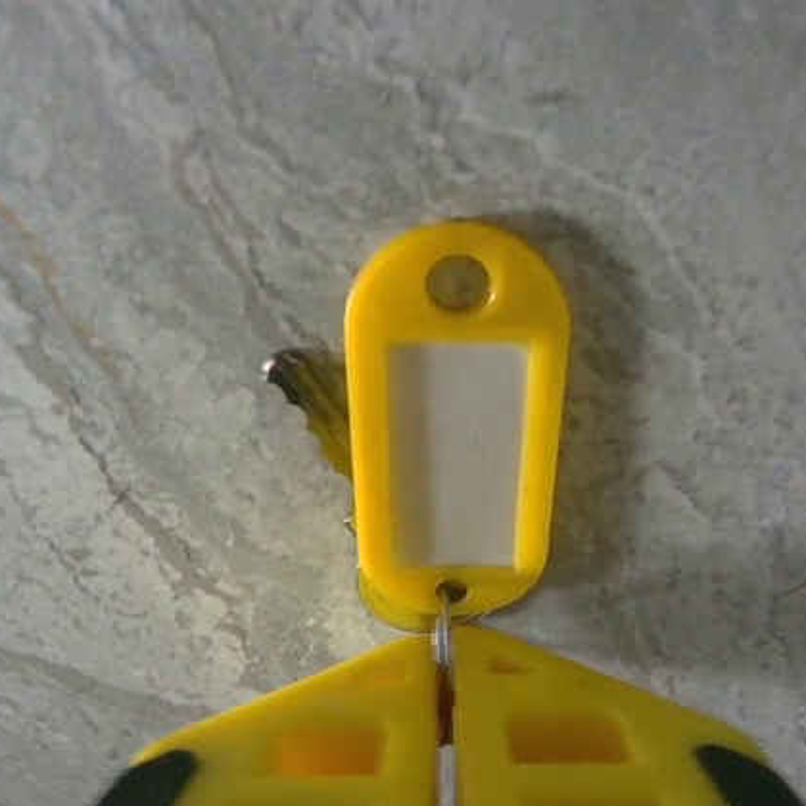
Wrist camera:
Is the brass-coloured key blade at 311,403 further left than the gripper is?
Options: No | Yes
Yes
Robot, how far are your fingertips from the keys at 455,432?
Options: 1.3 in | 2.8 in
1.3 in
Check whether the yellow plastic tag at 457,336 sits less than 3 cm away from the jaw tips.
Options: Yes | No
No
